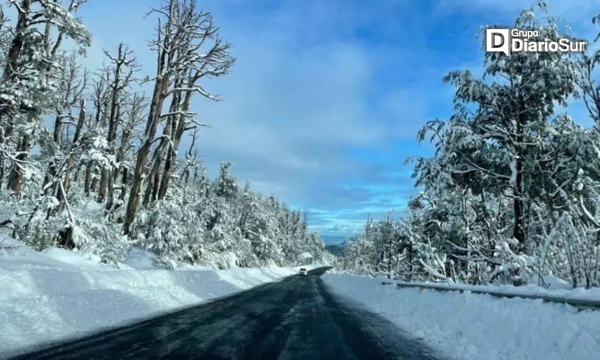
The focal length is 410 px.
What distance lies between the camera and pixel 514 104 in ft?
54.4

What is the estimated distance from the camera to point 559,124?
15.8 m

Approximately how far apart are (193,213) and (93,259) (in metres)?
12.2

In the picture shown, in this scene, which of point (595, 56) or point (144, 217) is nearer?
point (595, 56)

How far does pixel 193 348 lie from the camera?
22.0 ft

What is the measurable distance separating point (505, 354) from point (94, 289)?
34.8 ft

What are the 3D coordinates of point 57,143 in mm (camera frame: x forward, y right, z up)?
(23938, -14045, 2110)

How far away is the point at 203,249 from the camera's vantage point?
3325 centimetres

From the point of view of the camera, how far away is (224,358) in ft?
20.2

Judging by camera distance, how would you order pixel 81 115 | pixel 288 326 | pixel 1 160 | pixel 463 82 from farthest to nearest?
1. pixel 81 115
2. pixel 463 82
3. pixel 1 160
4. pixel 288 326

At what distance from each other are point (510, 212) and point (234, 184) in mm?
37167

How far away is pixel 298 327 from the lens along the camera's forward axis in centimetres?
1004

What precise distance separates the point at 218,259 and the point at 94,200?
1498 centimetres

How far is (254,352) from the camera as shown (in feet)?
22.0

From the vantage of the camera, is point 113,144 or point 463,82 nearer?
point 463,82

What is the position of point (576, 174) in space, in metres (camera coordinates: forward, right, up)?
(14.38, 9.63, 0.19)

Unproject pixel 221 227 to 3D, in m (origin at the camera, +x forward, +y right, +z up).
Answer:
(42.59, -8.10, -4.87)

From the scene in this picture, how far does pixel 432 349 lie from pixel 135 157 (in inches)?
1729

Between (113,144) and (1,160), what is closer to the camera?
(1,160)

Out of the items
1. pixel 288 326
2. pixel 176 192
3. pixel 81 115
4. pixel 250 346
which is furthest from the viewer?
pixel 176 192

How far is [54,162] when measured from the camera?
17922mm

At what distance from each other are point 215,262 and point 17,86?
26.2 meters

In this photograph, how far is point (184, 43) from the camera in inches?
792
